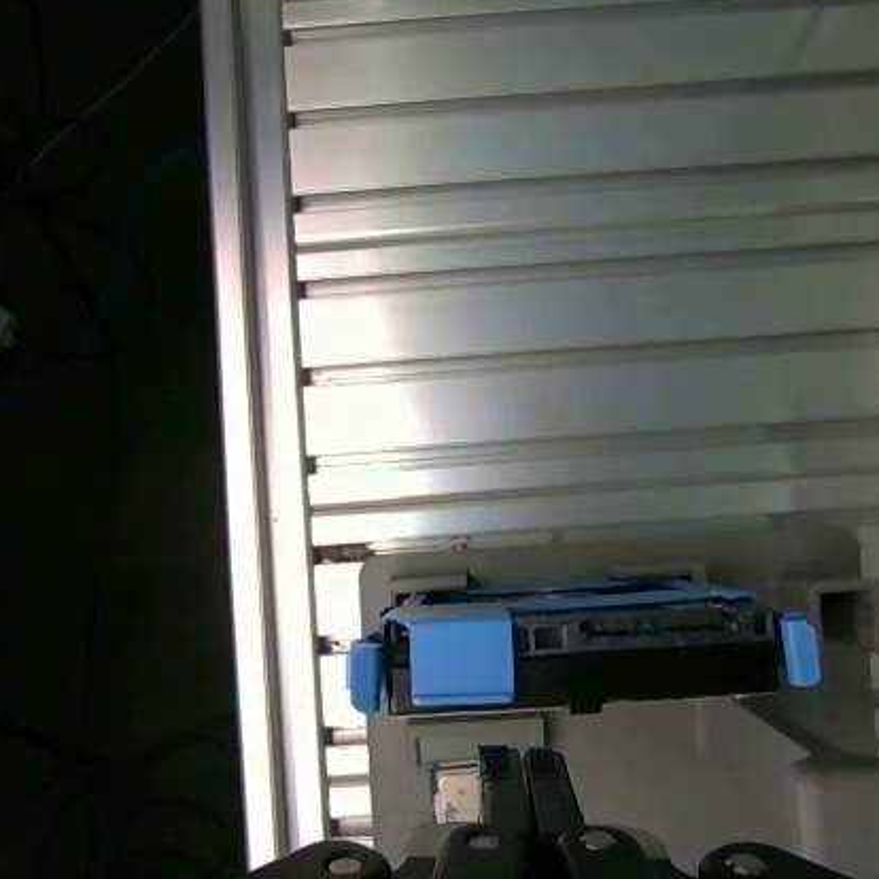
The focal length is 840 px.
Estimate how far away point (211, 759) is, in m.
1.19
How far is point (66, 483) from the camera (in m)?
1.21
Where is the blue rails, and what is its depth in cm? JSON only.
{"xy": [463, 661], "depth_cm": 21.1}
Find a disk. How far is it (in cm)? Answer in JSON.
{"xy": [584, 665], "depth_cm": 21.5}
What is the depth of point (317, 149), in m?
0.38
